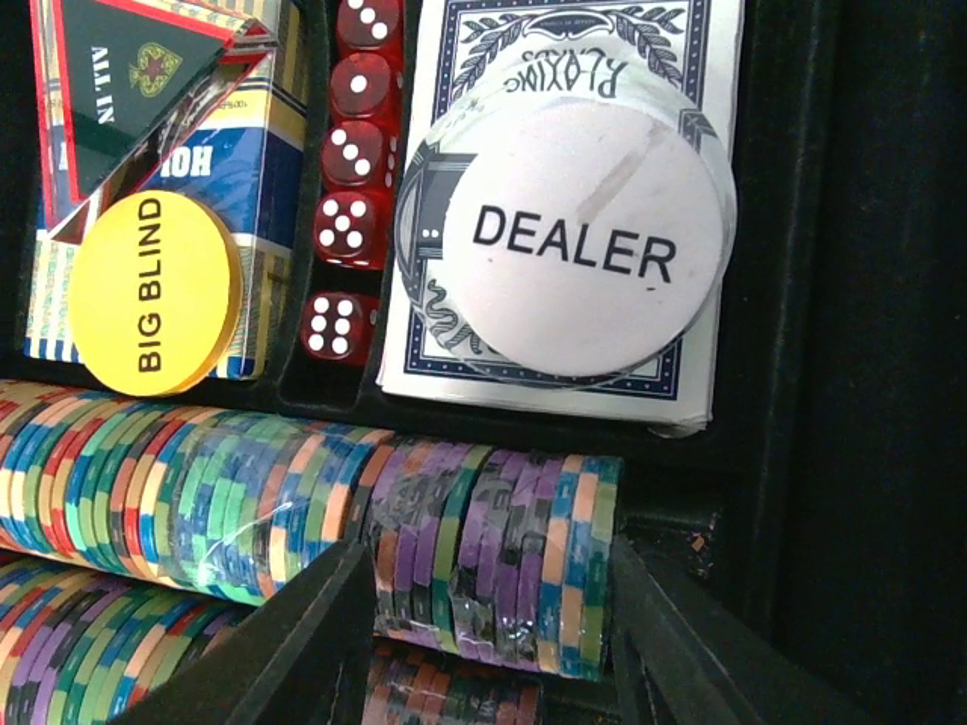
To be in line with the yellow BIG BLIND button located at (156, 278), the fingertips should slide three inches to the left.
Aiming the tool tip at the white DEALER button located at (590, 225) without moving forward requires one inch to the right and two inches up.
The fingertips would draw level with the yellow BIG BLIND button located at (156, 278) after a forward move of two inches.
